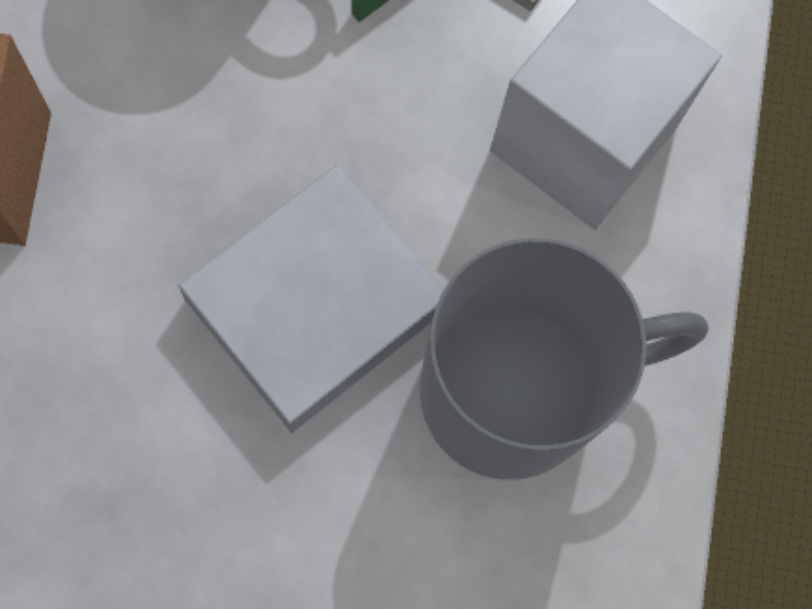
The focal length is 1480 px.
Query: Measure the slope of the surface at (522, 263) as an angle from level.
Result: 89°
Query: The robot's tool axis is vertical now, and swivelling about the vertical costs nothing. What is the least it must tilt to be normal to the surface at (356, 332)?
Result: 0°
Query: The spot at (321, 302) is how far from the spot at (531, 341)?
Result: 110 mm
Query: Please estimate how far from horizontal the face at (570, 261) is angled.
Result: 90°
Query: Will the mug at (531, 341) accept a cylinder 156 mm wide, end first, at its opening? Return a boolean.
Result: False
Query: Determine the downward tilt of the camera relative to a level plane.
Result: 76°
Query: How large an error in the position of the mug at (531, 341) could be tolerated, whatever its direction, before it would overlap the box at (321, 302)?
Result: 7 mm
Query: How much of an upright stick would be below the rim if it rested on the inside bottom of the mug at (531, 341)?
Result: 116 mm
